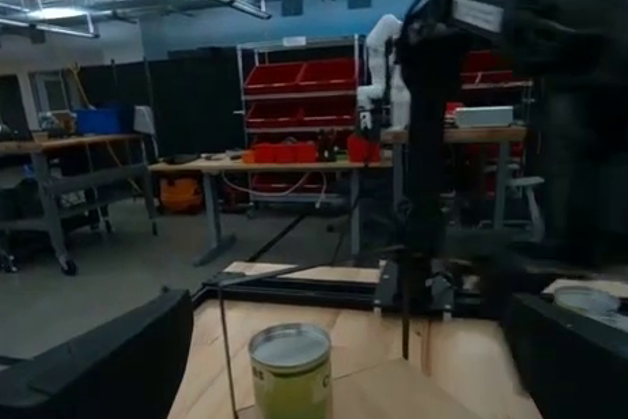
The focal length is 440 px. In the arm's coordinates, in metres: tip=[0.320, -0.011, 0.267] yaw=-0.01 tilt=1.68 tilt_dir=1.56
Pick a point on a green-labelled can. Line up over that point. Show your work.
Green-labelled can: at (291, 346)
Where the gripper would land: below the picture
Error right in the picture ≈ -0.035 m
Error up in the picture ≈ 0.222 m
Picture right, in the arm's axes = (cos(yaw), sin(yaw)) = (cos(-0.01), sin(-0.01)) = (1.000, -0.010)
Picture up, in the arm's axes = (-sin(yaw), cos(yaw)) = (0.010, 1.000)
Move = error right * picture right + error up * picture up = -0.035 * (1.000, -0.010) + 0.222 * (0.010, 1.000) = (-0.033, 0.222) m
Target = tip + move = (0.320, -0.011) + (-0.033, 0.222) = (0.287, 0.211) m
Length of the move = sqrt((-0.033)^2 + 0.222^2) = 0.224 m
Lined up already (within 0.02 m)? 0.224 >= 0.02, so no
